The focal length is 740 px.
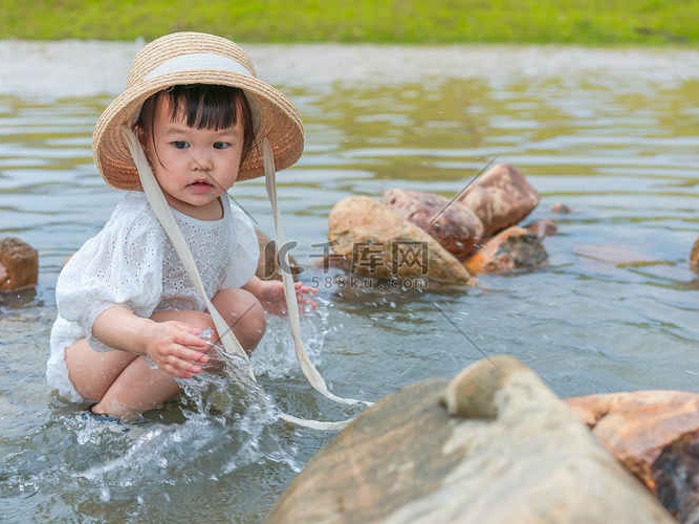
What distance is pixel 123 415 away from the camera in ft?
8.20

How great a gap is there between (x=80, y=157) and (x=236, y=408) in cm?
492

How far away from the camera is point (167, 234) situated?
2.60 m

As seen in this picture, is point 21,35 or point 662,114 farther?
point 21,35

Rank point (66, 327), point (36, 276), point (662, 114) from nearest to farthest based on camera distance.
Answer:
point (66, 327), point (36, 276), point (662, 114)

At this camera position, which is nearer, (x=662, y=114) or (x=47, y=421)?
(x=47, y=421)

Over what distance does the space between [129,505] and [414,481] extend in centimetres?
102

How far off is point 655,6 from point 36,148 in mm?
30882

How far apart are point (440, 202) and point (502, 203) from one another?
0.52m

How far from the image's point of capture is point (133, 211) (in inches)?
102

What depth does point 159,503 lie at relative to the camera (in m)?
2.04

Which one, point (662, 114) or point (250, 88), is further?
point (662, 114)

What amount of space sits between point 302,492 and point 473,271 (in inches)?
114

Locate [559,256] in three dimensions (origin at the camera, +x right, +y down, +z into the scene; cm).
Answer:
(127, -3, 450)

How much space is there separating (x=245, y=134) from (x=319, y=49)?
802 inches

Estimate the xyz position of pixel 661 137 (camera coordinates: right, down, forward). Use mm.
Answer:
(3378, -1343, 8023)

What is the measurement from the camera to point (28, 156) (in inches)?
270

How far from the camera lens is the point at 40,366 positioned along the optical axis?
3.02 metres

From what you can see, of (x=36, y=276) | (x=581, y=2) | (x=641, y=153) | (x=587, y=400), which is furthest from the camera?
(x=581, y=2)

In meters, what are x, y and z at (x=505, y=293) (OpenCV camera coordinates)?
(0.82, 0.17, 3.87)

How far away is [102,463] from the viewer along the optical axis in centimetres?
227

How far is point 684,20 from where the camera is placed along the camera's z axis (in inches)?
1167

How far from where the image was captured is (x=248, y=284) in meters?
3.16
